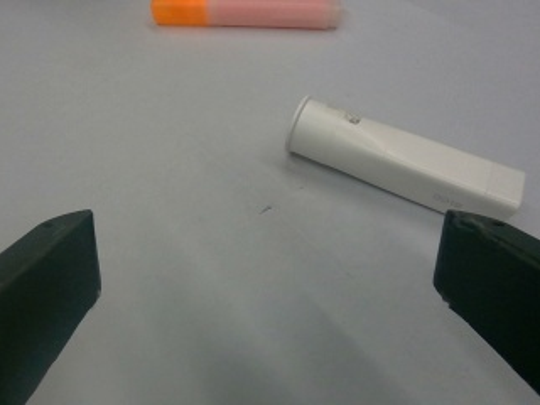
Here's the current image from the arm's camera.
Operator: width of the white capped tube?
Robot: 2.4cm.
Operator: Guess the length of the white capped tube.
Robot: 8.7cm.
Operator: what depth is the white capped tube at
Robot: 14.0cm.
